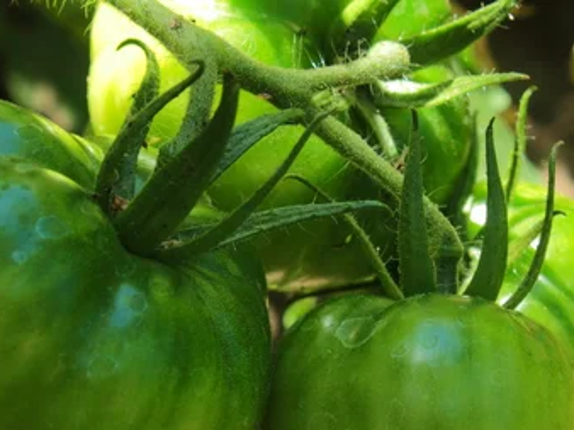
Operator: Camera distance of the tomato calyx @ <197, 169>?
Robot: Roughly 30 cm from the viewpoint.
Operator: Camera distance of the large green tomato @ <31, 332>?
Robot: Roughly 30 cm from the viewpoint.
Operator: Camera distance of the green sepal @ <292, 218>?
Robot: Roughly 31 cm from the viewpoint.
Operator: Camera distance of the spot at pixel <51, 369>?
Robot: Roughly 30 cm from the viewpoint.
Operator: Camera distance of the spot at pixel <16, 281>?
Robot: Roughly 30 cm from the viewpoint.
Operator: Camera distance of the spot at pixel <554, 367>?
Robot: Roughly 33 cm from the viewpoint.
